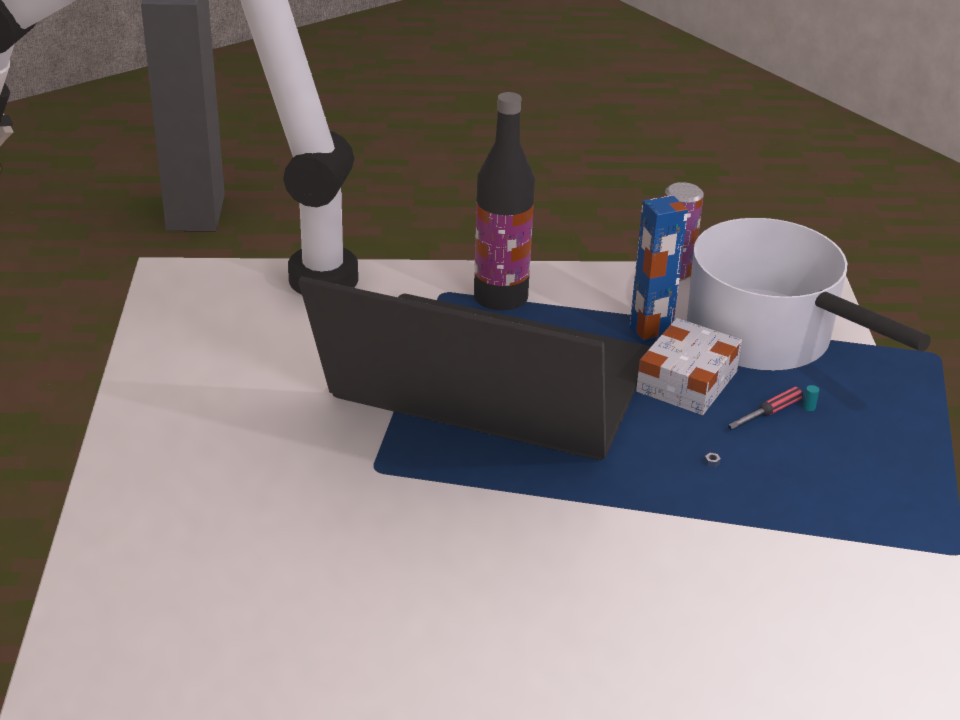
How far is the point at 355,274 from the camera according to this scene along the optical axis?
203.8 centimetres

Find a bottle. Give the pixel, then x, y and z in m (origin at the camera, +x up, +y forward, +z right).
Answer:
(504,215), at (0.190, 1.928, 0.032)

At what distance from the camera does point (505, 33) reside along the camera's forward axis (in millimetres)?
5021

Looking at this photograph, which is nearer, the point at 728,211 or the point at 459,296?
the point at 459,296

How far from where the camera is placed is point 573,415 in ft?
5.572

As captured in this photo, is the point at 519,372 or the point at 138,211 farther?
the point at 138,211

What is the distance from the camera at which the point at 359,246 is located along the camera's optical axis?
12.661ft

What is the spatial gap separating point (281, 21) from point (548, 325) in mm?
524

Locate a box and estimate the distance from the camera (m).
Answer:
[688,366], 1.832 m

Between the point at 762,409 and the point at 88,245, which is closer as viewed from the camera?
the point at 762,409

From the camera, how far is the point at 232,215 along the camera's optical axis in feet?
13.029

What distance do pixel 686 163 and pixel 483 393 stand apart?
270.4 cm

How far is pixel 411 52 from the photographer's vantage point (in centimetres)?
487.1

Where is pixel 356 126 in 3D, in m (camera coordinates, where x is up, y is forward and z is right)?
(0.703, 4.422, -0.372)

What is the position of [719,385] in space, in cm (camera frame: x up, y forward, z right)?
(-3.2, 185.9, 30.3)

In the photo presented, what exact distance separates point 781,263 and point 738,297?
0.201m

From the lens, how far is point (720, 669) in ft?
4.897

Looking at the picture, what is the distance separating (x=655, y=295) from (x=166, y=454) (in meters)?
0.657

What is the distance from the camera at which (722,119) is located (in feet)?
14.864
